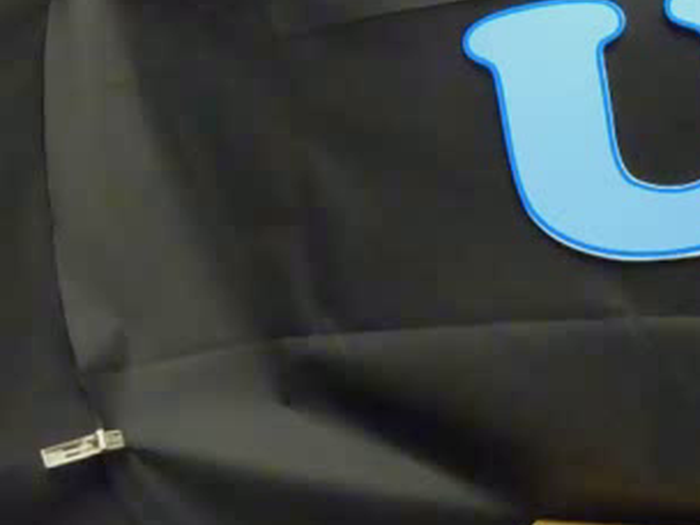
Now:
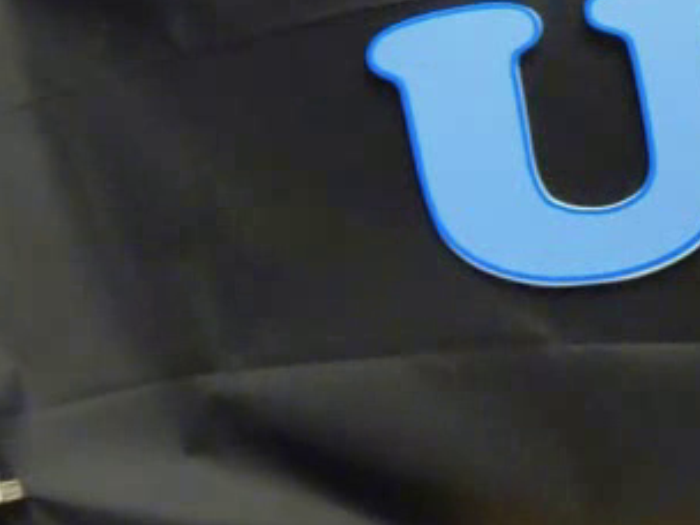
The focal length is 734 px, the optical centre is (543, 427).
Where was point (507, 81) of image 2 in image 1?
[593, 70]
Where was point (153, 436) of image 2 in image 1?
[248, 393]
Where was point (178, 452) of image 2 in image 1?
[272, 408]
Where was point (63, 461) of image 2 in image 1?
[162, 415]
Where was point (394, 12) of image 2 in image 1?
[488, 4]
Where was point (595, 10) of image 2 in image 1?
[674, 6]
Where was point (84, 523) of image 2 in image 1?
[180, 473]
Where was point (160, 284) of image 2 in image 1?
[259, 252]
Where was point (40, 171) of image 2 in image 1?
[143, 145]
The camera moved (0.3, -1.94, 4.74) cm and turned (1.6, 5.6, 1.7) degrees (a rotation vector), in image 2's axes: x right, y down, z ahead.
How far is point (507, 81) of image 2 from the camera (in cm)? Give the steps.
In image 1: (593, 70)
Lens distortion: too large to triangulate
Depth by eye ≈ 53.8 cm
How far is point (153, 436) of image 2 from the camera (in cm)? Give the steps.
In image 1: (248, 393)
Lens distortion: too large to triangulate
Depth by eye ≈ 68.0 cm
